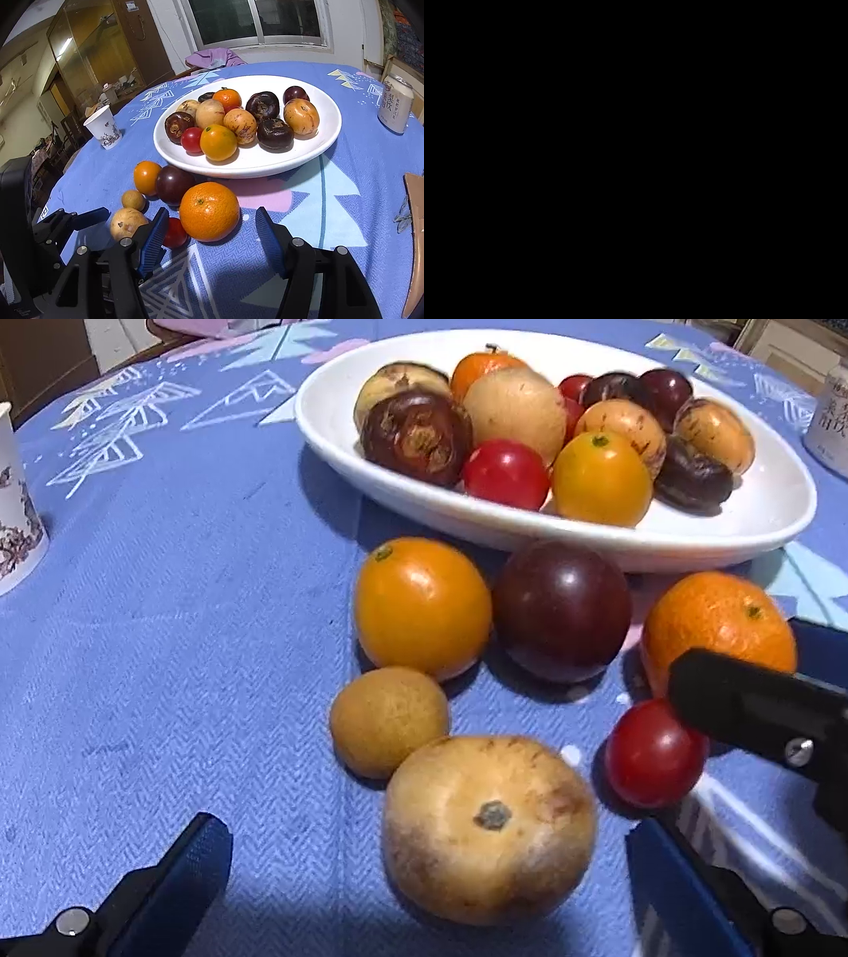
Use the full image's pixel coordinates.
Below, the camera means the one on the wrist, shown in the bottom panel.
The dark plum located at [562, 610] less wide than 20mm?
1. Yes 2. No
2
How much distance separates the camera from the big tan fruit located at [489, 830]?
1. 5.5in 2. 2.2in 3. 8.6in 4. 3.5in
4
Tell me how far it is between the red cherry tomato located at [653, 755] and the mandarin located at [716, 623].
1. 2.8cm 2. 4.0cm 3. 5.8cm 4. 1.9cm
2
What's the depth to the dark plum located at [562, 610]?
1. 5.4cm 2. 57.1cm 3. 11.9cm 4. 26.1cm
3
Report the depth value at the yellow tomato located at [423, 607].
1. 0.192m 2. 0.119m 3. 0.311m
2
